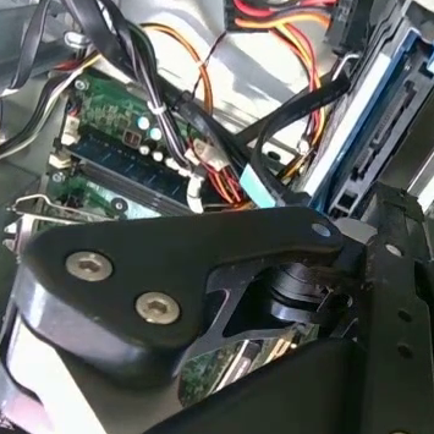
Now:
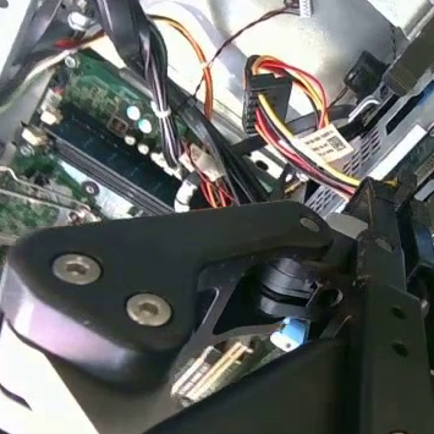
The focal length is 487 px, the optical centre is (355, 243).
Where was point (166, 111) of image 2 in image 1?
[162, 107]
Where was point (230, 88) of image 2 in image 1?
[230, 85]
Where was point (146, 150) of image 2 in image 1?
[160, 157]
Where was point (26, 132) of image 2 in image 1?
[52, 158]
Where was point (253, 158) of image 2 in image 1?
[264, 150]
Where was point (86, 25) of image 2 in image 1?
[82, 42]
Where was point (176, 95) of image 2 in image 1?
[171, 93]
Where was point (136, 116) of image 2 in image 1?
[146, 126]
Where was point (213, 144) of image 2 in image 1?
[213, 134]
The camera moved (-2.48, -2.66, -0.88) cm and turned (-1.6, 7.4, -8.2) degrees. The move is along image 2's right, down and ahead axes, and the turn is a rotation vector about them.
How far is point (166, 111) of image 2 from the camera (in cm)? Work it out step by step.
Same point in image 1: (162, 107)
Lens distortion: small
Corrected for the turn = (162, 107) rotated by (1.6, -7.4, 8.2) degrees = (107, 51)
Parallax in y = 51 - 111 = -60 px
Pixels from centre = 51 - 243 = -192 px
Depth = (focal length · move down - pixels from centre · move ahead) / parallax = (487 · (-2.66) - (-192) · (-0.88)) / (-60) = (-1295.42 - 168.96) / (-60) = -1464.38 / (-60) = 24.4 cm
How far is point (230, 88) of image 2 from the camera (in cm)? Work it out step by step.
Same point in image 1: (230, 85)
Lens distortion: small
Corrected for the turn = (230, 85) rotated by (1.6, -7.4, 8.2) degrees = (185, 41)
Parallax in y = 41 - 88 = -47 px
Pixels from centre = 41 - 243 = -202 px
Depth = (focal length · move down - pixels from centre · move ahead) / parallax = (487 · (-2.66) - (-202) · (-0.88)) / (-47) = (-1295.42 - 177.76) / (-47) = -1473.18 / (-47) = 31.3 cm
